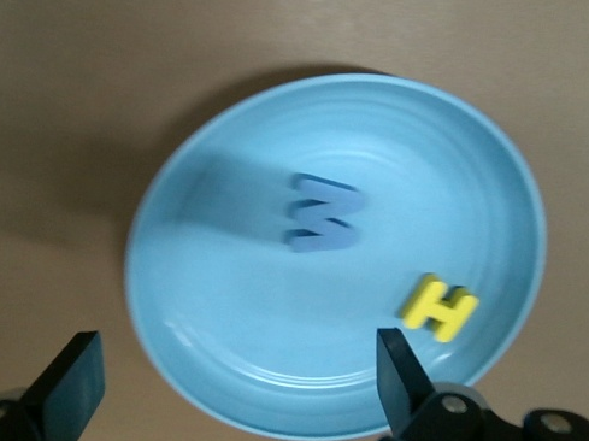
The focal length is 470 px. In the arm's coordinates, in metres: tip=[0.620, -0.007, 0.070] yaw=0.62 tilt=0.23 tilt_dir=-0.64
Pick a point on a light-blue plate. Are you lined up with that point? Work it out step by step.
Light-blue plate: at (219, 333)
Spot straight below the gripper: (237, 243)
Gap right in the picture ≈ -0.011 m
Gap up in the picture ≈ -0.051 m
Picture right, in the arm's axes = (cos(yaw), sin(yaw)) = (cos(0.62), sin(0.62)) = (0.814, 0.581)
Picture up, in the arm's axes = (-sin(yaw), cos(yaw)) = (-0.581, 0.814)
Move = gap right × picture right + gap up × picture up = -0.011 × (0.814, 0.581) + (-0.051) × (-0.581, 0.814) = (0.021, -0.048) m
Goal = tip + move = (0.620, -0.007) + (0.021, -0.048) = (0.641, -0.055) m
Length of the move = √(0.021² + (-0.048)²) = 0.052 m
Lined up (within 0.02 m)? 0.052 ≥ 0.02, so no
